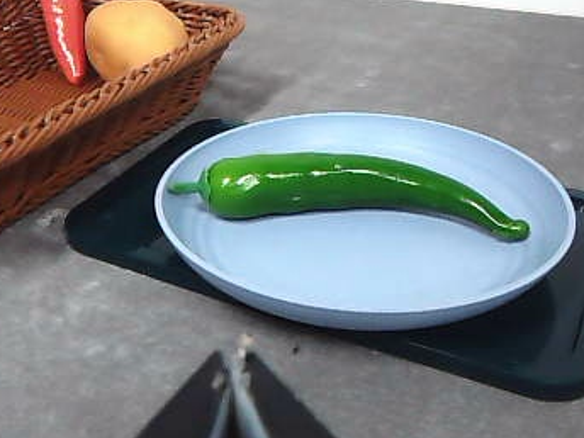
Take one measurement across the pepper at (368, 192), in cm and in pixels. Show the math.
True span ≈ 14.5 cm
Opposite edges: (198, 180), (491, 201)
Apparent span = √((491 − 198)² + (201 − 180)²) = 294 px
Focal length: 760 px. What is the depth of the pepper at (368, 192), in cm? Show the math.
Depth = focal length × true span ÷ apparent span = 760 × 14.5 ÷ 294 = 37.5 cm
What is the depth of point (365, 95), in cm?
55.1
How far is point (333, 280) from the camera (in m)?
0.353
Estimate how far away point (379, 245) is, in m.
0.376
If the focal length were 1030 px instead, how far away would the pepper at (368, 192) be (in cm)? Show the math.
Depth = focal length × true span ÷ apparent span = 1030 × 14.5 ÷ 294 = 50.8 cm
